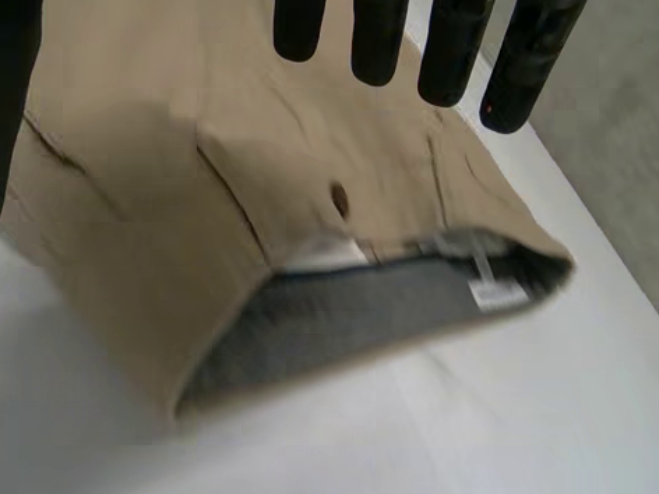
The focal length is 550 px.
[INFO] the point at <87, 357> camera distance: 6.3 in
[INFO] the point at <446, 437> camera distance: 10.2 in
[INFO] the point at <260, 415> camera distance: 7.6 in
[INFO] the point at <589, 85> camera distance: 28.1 in
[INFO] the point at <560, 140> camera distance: 29.1 in
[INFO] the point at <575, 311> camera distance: 18.6 in
